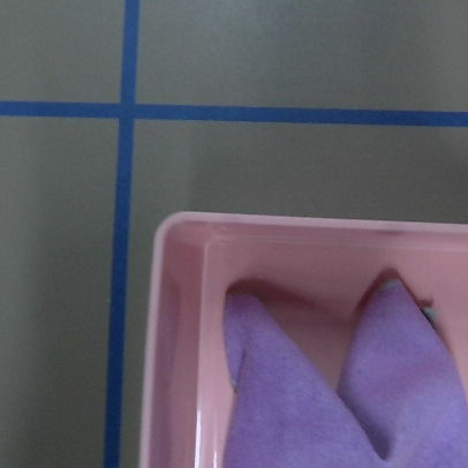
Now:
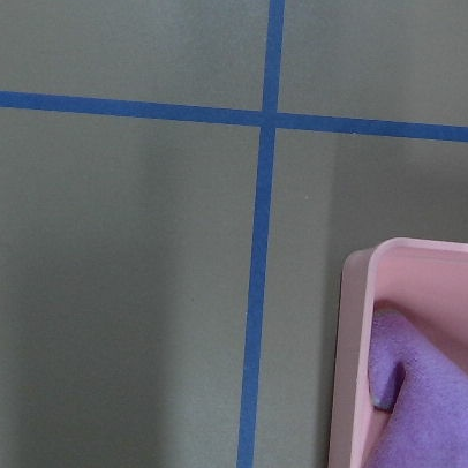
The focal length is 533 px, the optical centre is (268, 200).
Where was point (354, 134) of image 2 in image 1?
[211, 121]
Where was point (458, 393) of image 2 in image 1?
[285, 369]
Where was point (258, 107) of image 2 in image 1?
[117, 100]
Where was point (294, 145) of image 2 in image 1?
[152, 136]
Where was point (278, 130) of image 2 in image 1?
[136, 121]
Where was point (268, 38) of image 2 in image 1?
[124, 34]
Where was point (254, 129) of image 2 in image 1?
[113, 121]
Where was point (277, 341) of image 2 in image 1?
[140, 327]
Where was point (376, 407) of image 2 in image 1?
[234, 388]
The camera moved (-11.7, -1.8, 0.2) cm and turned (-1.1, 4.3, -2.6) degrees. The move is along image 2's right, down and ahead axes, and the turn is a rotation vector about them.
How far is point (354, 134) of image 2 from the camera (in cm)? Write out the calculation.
Match in image 1: (211, 121)
Lens distortion: small
Without the rotation = (211, 121) rotated by (1.1, -4.3, 2.6) degrees = (174, 106)
Shift in x = 174 - 354 = -180 px
Pixels from centre = 174 - 268 = -94 px
Depth = (focal length * move right - pixels from centre * move ahead) / shift = (533 * (-11.7) - (-94) * 0.2) / (-180) = (-6236.1 - (-18.8)) / (-180) = -6217.3 / (-180) = 34.5 cm
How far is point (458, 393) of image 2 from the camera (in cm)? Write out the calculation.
Match in image 1: (285, 369)
Lens distortion: small
Without the rotation = (285, 369) rotated by (1.1, -4.3, 2.6) degrees = (238, 358)
Shift in x = 238 - 458 = -220 px
Pixels from centre = 238 - 268 = -30 px
Depth = (focal length * move right - pixels from centre * move ahead) / shift = (533 * (-11.7) - (-30) * 0.2) / (-220) = (-6236.1 - (-6)) / (-220) = -6230.1 / (-220) = 28.3 cm
